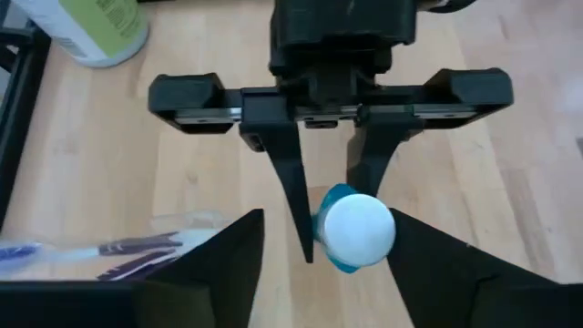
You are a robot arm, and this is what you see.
### Give me the side offset to the white cap at pixel (x=357, y=228), measured from the fingertips. [centimetres] No need to be exact. Spell it out.
One centimetre to the right

